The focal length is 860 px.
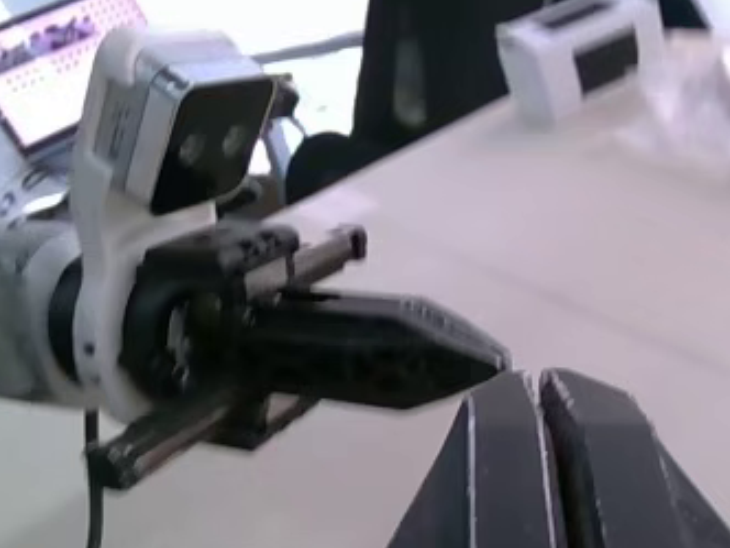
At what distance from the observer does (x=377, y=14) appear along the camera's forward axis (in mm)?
1181

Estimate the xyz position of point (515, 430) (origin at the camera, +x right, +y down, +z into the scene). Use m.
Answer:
(0.014, 0.014, 0.077)

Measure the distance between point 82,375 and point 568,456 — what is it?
0.224 metres

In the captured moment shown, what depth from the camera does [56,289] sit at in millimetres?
280

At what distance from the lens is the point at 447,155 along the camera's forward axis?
808 millimetres

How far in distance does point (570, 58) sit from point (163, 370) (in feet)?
1.795

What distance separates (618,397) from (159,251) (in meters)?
0.195

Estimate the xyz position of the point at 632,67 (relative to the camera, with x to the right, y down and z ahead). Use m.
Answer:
(0.234, -0.182, 0.741)

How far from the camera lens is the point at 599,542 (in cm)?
6.3

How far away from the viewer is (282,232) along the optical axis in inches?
10.82

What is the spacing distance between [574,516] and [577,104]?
2.327 feet

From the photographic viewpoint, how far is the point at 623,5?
71.9 centimetres

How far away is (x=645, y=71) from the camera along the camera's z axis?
2.402 feet

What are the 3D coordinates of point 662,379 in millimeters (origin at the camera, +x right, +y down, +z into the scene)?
(147, 52, 405)

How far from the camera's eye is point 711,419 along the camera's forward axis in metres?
0.367

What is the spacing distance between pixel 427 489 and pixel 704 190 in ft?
1.705

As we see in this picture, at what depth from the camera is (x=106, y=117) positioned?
245 millimetres
